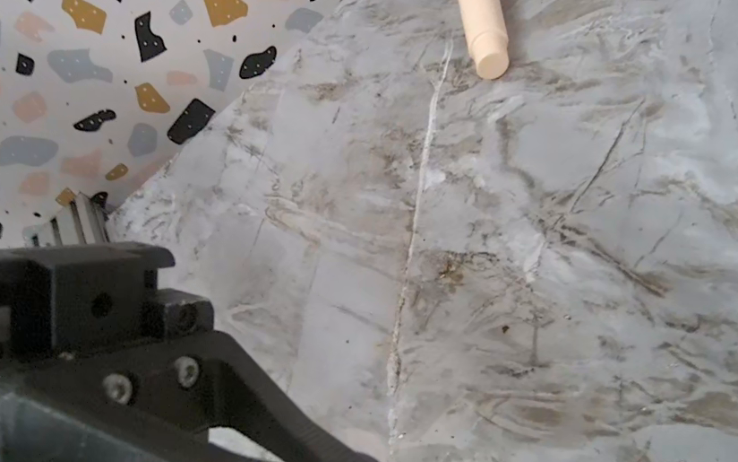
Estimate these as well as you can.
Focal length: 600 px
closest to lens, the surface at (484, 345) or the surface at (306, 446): surface at (306, 446)
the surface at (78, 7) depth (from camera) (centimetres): 60.7
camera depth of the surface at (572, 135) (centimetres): 43.8
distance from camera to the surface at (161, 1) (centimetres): 63.9
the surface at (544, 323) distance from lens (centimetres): 37.6
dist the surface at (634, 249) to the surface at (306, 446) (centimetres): 30.2
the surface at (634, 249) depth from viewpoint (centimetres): 37.6
